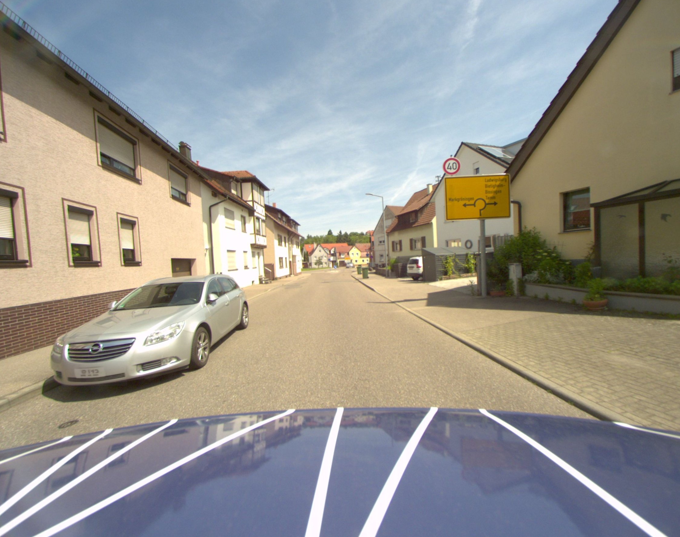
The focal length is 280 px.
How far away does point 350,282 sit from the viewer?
924 inches

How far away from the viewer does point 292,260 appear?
40.8m

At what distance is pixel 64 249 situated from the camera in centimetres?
640

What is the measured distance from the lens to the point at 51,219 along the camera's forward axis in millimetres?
6129

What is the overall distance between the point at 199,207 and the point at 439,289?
12755 millimetres

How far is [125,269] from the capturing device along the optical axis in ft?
27.6

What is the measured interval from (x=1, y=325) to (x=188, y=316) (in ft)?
11.9

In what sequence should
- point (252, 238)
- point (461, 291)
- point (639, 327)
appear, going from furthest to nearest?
point (252, 238) > point (461, 291) > point (639, 327)

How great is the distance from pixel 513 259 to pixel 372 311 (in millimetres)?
4995

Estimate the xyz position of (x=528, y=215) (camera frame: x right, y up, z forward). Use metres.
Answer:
(6.65, 1.87, 9.78)

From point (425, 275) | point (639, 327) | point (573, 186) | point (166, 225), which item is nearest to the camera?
point (639, 327)

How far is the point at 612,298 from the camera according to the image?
6.30 meters

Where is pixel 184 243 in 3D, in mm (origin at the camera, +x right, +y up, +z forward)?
(-6977, 1094, 12417)

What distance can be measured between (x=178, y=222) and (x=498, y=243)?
1726cm

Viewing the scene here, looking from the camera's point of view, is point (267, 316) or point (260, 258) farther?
point (260, 258)

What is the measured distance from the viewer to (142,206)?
955 cm

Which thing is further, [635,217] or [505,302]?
[505,302]

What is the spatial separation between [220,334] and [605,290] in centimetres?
880

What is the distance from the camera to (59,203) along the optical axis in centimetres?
635

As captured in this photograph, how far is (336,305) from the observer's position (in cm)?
1106

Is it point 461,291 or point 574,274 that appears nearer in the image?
point 574,274

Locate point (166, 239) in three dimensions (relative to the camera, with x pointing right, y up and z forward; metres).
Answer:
(-6.84, 1.12, 10.92)

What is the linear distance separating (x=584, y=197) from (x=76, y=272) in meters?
14.3
